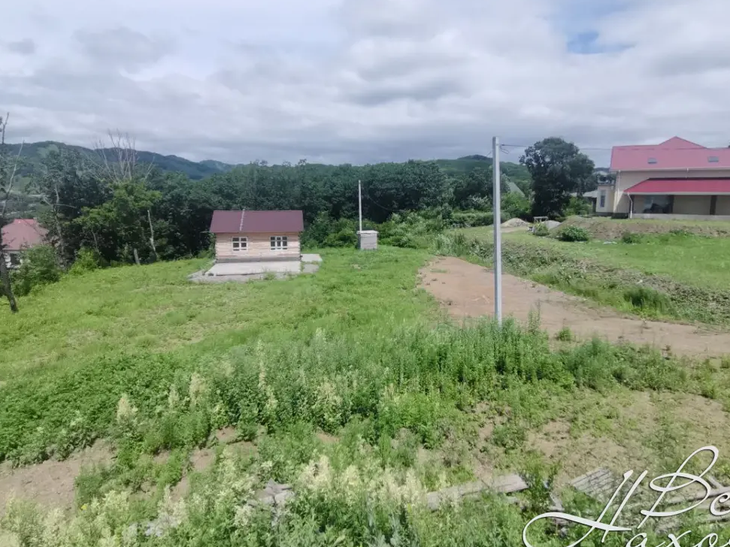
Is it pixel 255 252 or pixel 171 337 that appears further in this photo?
pixel 255 252

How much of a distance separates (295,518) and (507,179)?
45.9 metres

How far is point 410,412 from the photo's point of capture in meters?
5.99

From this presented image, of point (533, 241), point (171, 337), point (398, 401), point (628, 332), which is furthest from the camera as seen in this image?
point (533, 241)

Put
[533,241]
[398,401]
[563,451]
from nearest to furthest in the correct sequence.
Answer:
[563,451] < [398,401] < [533,241]

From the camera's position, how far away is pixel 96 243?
98.8ft

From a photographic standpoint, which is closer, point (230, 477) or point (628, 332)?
point (230, 477)

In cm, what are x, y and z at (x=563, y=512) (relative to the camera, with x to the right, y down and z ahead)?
(173, 207, 379)

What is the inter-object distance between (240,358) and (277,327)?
3390 millimetres

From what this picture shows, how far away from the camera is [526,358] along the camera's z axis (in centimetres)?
719

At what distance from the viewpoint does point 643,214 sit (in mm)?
26626

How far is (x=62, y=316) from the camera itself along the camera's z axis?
45.6ft

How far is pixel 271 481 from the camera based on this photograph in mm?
4981

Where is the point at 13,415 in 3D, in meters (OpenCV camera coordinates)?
(-4.95, 1.99, 6.67)

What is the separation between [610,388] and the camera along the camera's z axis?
21.7ft

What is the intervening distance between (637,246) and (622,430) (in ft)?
57.2

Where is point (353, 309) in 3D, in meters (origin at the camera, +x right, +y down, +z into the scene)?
(-0.28, 0.99, 12.25)

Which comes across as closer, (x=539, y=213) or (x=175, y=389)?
(x=175, y=389)

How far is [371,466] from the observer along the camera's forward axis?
14.2ft

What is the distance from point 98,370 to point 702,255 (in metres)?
19.5

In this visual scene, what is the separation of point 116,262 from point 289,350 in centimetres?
2656

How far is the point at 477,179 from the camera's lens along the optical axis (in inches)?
1721

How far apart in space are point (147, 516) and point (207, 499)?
0.80 meters
